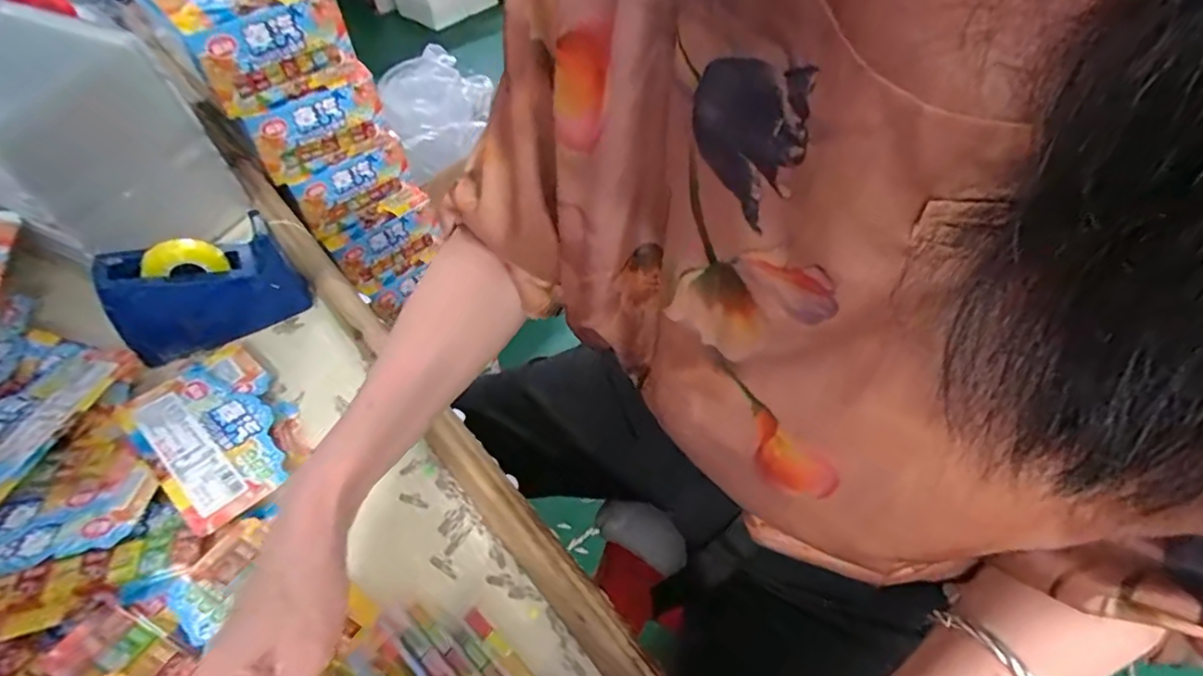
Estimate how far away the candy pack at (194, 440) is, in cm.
42.4
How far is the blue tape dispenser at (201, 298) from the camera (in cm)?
47.1
